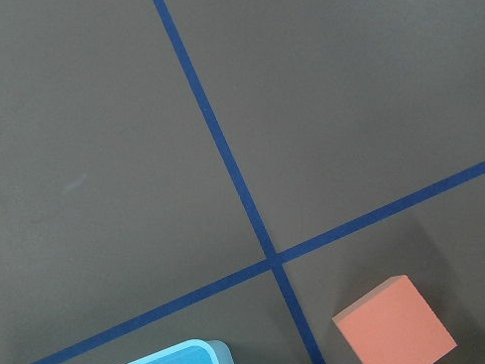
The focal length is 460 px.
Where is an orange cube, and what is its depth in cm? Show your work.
Position in the image: (390, 327)
Endpoints: (359, 357), (429, 307)
Span in the image = sqrt((429 - 359)^2 + (357 - 307)^2) = 86 px
Real span ≈ 6.3 cm
Depth = focal length * real span / span in the image = 460 * 6.3 / 86 = 33.7 cm
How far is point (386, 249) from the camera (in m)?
0.402
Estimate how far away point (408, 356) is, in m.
0.331
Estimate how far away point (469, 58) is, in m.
0.423
